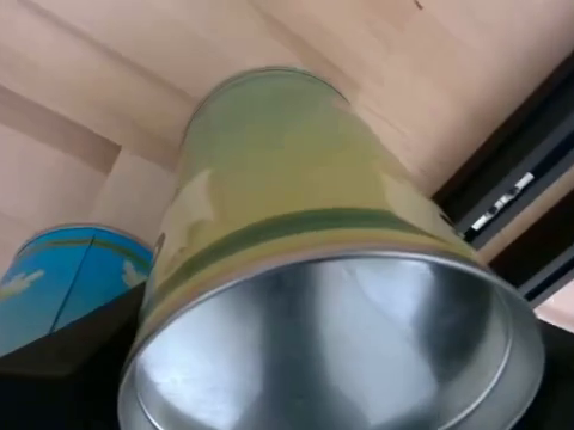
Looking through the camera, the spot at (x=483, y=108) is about 15.7 cm away.
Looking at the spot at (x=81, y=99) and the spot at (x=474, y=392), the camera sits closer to the spot at (x=474, y=392).
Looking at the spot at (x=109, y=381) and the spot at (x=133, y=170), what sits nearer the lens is the spot at (x=109, y=381).
